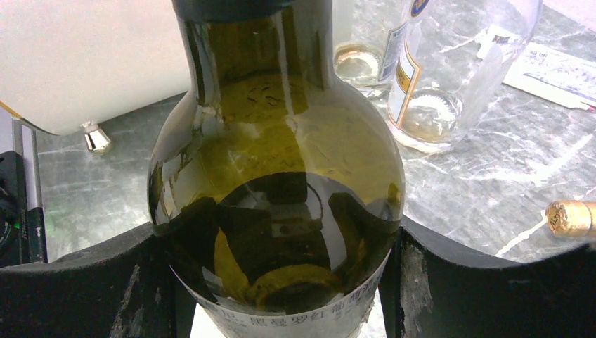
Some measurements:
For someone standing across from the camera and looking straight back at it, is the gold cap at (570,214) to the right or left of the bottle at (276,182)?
left
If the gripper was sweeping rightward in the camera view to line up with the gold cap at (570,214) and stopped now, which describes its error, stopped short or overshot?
stopped short
